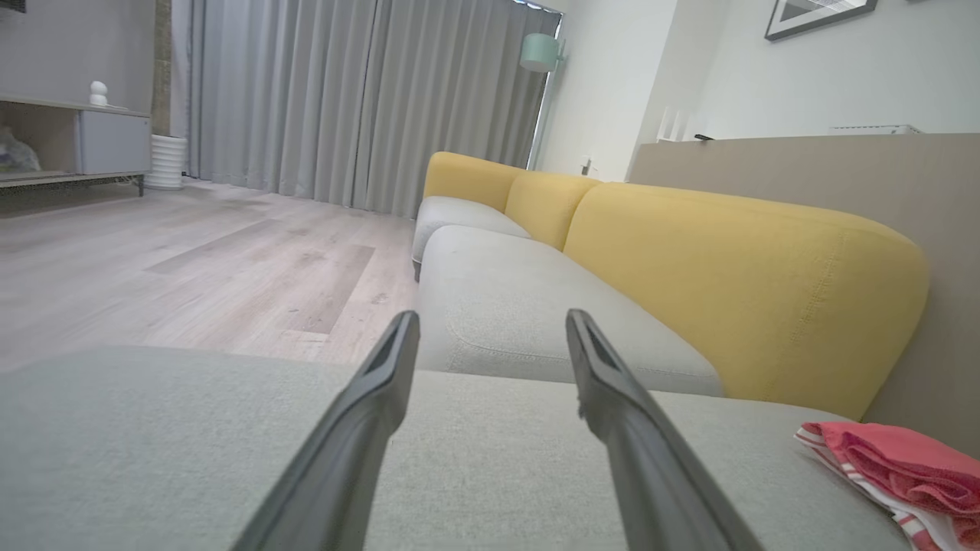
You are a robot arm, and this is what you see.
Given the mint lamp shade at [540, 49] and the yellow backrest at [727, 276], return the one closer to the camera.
The yellow backrest.
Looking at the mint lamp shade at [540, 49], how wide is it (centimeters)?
About 29.5 cm.
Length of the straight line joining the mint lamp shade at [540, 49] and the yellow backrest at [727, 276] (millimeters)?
About 2712 mm.
